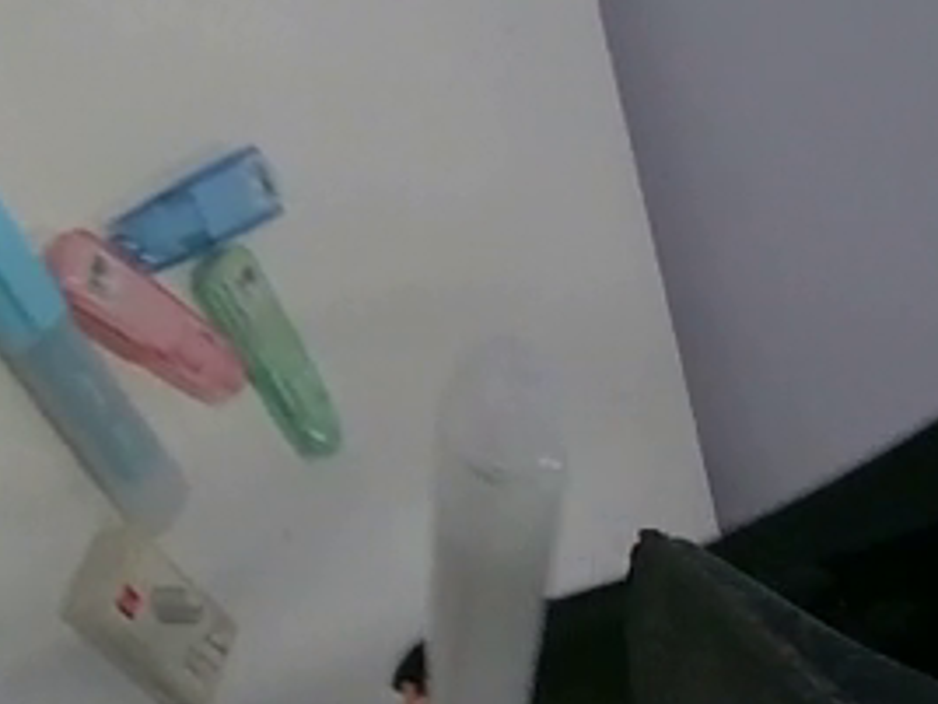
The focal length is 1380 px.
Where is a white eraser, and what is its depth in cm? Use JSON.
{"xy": [127, 600], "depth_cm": 38.9}
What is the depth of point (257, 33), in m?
0.516
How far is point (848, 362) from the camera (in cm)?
78.4
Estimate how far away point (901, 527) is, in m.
0.209
